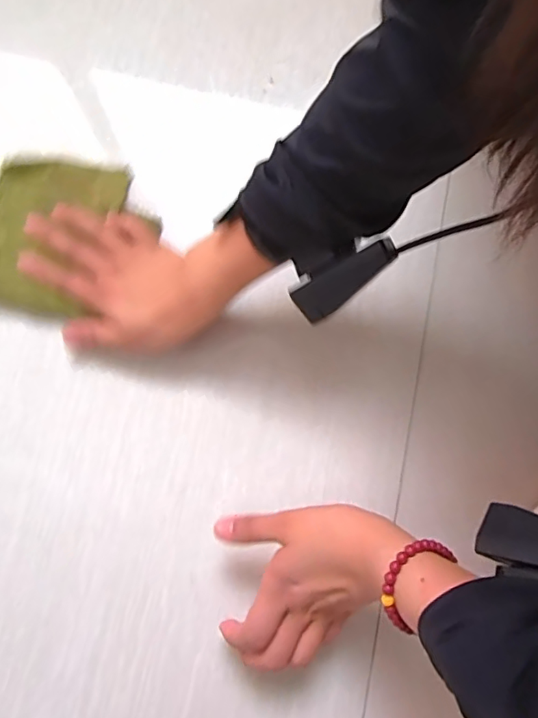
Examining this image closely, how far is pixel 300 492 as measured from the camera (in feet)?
1.286

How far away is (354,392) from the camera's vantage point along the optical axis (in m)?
0.412

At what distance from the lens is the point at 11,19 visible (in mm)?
473

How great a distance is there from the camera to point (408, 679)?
0.380 m

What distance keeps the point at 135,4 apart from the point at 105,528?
0.456 m

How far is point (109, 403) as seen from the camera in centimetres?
40.5

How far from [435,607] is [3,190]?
0.428m

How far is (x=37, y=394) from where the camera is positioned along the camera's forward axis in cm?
40.2

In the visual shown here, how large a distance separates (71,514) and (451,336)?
324mm

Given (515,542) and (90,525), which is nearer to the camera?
(515,542)

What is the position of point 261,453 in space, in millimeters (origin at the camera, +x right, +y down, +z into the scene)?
(-6, 72, 399)

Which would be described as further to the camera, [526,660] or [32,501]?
[32,501]

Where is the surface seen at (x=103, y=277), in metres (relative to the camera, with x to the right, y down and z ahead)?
(-0.126, -0.062, 0.398)

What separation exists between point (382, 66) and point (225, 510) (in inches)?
11.88

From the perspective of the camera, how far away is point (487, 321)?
42.4 centimetres

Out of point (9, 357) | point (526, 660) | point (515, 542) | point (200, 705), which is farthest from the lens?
point (9, 357)

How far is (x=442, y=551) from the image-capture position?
28.7 centimetres

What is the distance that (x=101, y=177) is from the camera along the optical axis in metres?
0.431

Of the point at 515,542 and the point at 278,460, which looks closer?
the point at 515,542

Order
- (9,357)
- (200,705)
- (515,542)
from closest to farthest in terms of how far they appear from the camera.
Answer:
(515,542), (200,705), (9,357)

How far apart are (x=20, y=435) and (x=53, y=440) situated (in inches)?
1.00

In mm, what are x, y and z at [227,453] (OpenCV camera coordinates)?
(-32, 72, 399)

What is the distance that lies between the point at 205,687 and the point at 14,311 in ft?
1.027
